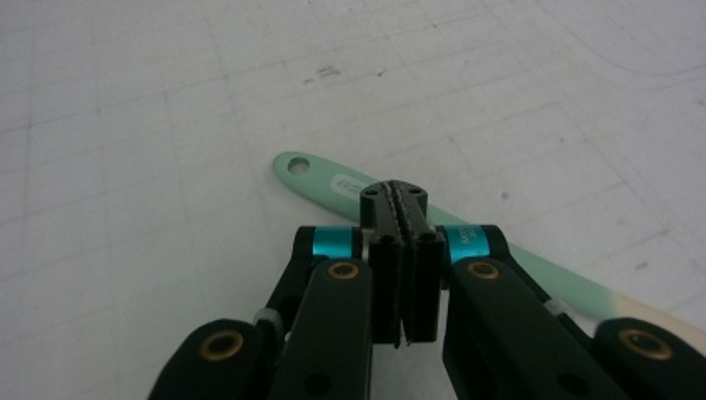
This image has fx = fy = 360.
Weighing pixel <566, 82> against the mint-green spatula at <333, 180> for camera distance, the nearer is the mint-green spatula at <333, 180>.
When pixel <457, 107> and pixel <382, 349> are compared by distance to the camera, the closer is pixel <382, 349>.
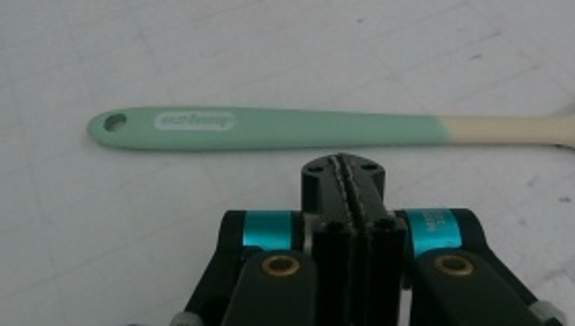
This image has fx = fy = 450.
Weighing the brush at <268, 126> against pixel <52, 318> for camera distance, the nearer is pixel <52, 318>.
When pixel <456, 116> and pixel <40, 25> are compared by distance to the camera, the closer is pixel <456, 116>.
